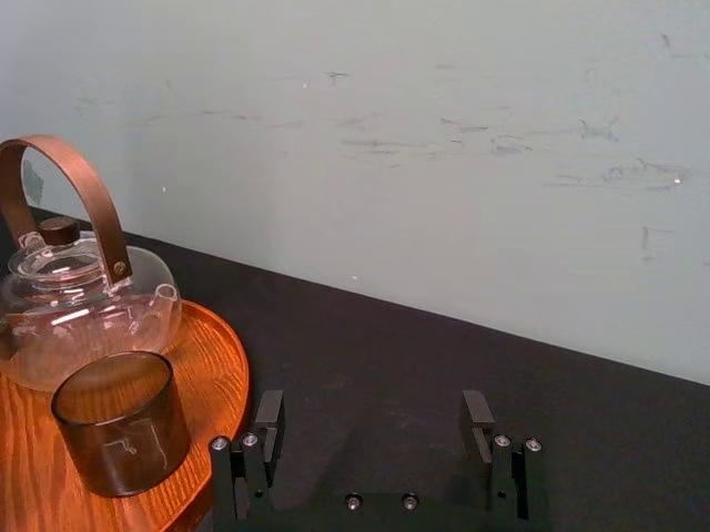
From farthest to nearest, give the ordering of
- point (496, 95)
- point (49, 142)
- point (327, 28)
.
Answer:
point (327, 28) > point (496, 95) > point (49, 142)

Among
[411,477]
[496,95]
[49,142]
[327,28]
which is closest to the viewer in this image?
[411,477]

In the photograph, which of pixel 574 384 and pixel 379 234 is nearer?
pixel 574 384

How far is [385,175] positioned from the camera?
41.2 cm

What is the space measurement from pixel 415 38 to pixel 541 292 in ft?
0.786

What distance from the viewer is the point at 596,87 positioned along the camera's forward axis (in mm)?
303

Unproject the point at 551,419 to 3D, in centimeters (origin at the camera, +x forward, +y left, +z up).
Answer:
(31.5, -14.1, -10.7)

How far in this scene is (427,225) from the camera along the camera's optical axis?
1.354ft

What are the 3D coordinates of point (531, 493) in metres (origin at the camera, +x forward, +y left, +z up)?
(0.139, -0.056, -0.071)

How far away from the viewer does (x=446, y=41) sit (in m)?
0.337

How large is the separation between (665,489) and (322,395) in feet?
0.758

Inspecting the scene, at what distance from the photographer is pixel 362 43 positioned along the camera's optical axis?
36.9 cm

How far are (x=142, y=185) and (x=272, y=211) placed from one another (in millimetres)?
228

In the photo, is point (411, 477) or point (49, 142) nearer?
point (411, 477)

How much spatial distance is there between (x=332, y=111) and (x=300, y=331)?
211 millimetres

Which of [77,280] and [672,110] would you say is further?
[77,280]

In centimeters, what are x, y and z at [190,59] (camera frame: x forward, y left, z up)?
(46.6, 18.0, 23.0)

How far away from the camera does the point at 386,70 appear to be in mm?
369

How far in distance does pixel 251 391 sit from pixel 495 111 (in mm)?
290

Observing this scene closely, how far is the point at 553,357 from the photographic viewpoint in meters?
0.379

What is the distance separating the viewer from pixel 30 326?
1.022 feet

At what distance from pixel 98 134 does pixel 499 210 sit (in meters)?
0.549

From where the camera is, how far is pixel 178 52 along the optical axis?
0.470 m
